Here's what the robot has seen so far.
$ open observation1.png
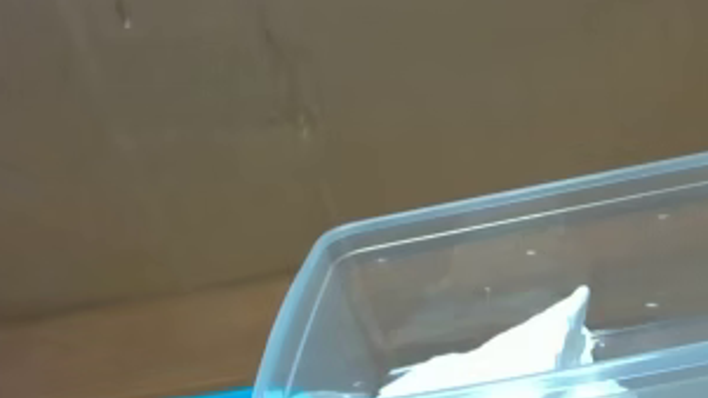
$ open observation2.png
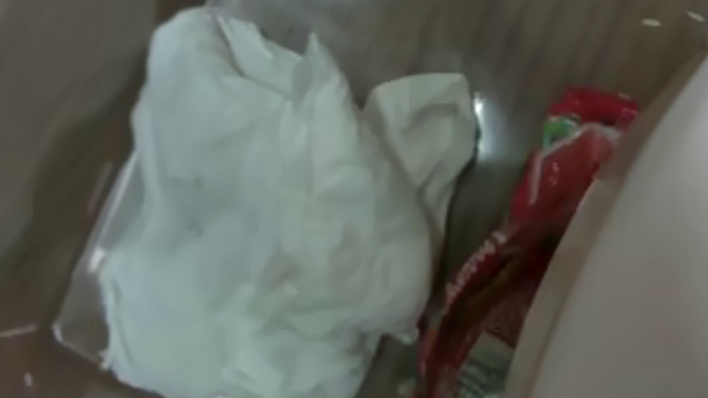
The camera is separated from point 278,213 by 22 cm.
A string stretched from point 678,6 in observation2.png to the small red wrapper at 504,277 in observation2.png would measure 11 cm.
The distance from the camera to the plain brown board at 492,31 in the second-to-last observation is 57 cm.
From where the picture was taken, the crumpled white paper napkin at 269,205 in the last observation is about 23 cm away.
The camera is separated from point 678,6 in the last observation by 26 cm.
